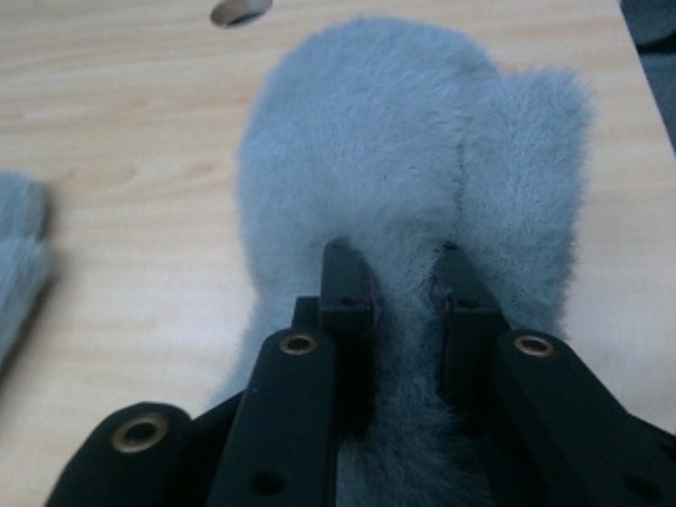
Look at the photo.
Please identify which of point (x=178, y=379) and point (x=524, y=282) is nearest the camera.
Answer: point (x=524, y=282)
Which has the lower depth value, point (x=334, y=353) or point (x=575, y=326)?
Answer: point (x=334, y=353)
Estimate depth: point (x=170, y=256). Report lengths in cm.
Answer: 23
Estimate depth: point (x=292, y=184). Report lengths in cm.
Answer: 13
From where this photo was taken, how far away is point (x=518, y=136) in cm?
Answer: 13
